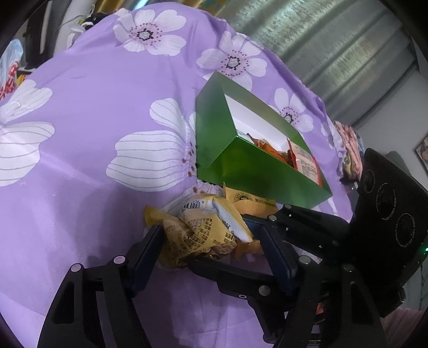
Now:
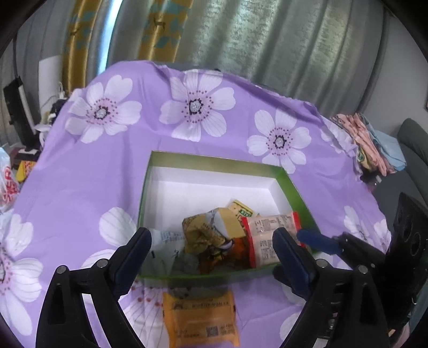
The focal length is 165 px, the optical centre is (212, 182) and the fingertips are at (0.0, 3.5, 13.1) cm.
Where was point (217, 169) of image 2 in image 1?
[250, 107]
